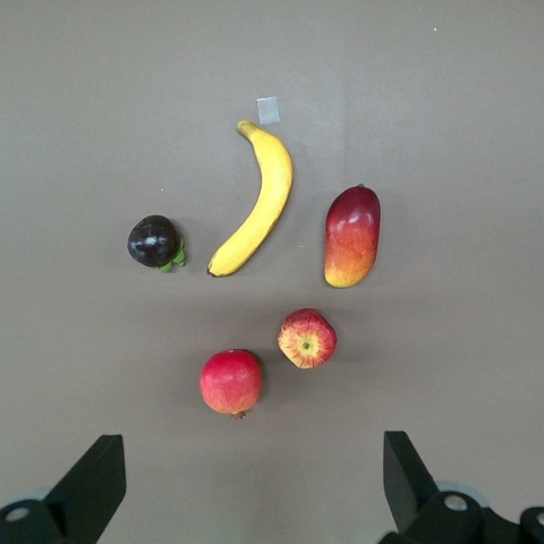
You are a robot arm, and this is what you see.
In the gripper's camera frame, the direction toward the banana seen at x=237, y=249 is up.
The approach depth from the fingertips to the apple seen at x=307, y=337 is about 0.348m.
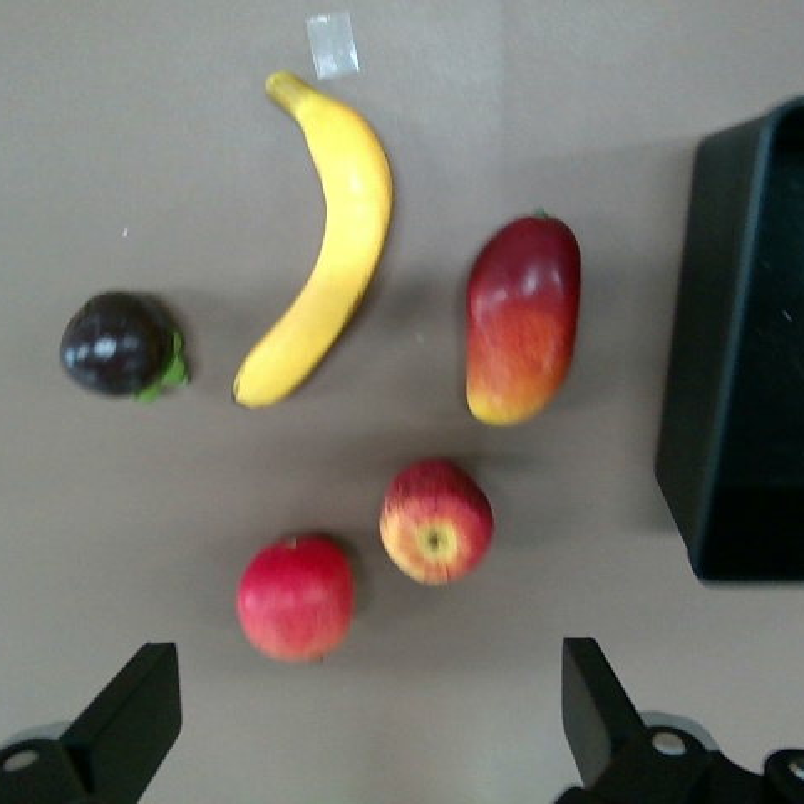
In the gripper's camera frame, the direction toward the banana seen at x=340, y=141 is up.
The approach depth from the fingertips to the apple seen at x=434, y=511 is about 0.219m.
